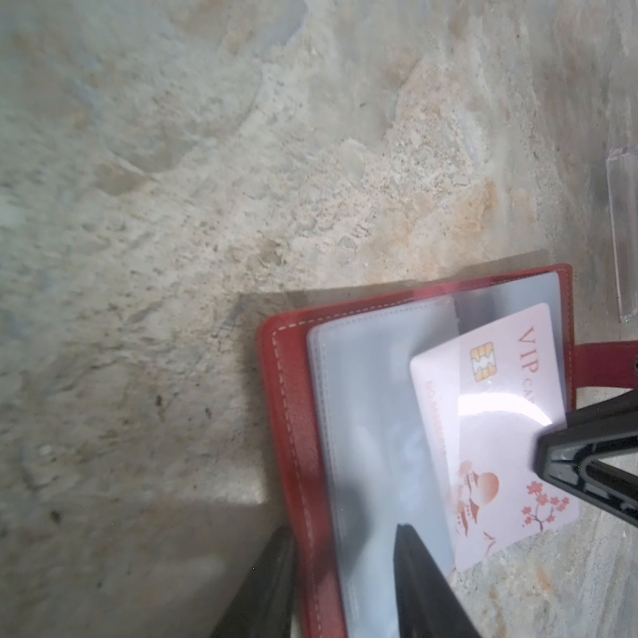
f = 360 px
Input: After mirroring the image horizontally, which of the two has the larger x coordinate, the red wallet or the pink card near (493, 442)? Return JSON.
Output: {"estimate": "the red wallet"}
Input: When the red wallet is spotted after the pink card near (493, 442) during a straight side-to-side glance across the photo, toward which side, right or left, is the glance moving? Return JSON.
Output: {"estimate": "left"}
Input: To make 'the red wallet is ___ the camera than the pink card near (493, 442)' false, which would you put in the blank, farther from or closer to? Return JSON.
Output: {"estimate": "farther from"}
